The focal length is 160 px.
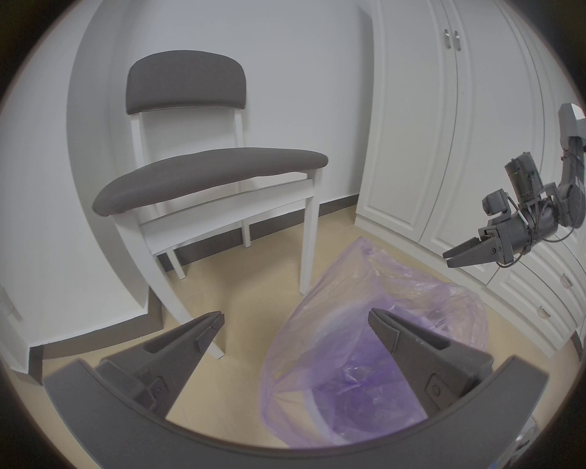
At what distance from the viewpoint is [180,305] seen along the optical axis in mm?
207

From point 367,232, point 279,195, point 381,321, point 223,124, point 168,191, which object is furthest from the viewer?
point 367,232

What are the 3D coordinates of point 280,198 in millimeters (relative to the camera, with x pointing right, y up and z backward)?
(-21, 67, -280)

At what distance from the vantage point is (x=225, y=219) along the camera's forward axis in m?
0.22

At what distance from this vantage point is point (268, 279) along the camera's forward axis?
58.6 centimetres

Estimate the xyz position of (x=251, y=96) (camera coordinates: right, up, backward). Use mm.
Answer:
(-157, 527, -470)

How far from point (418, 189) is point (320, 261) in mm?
560

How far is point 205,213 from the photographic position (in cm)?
19.3

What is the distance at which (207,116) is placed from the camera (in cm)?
43.3

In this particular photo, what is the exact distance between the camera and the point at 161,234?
15.9cm

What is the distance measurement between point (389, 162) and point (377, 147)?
0.10 metres

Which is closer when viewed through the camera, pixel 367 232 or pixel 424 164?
pixel 424 164

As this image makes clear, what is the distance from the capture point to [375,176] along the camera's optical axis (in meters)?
0.73

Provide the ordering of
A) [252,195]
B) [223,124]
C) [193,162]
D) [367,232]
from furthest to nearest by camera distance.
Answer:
1. [367,232]
2. [223,124]
3. [252,195]
4. [193,162]

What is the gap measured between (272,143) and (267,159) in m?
0.52

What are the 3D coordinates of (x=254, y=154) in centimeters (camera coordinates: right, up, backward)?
(-5.2, 11.1, -20.0)

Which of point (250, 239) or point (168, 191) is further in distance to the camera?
point (250, 239)

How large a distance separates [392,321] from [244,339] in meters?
0.45

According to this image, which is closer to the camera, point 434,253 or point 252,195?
point 252,195

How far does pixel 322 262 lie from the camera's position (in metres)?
0.68

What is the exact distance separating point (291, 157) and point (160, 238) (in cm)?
21.6

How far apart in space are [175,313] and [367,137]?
4.505 ft

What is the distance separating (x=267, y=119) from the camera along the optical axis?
557 mm
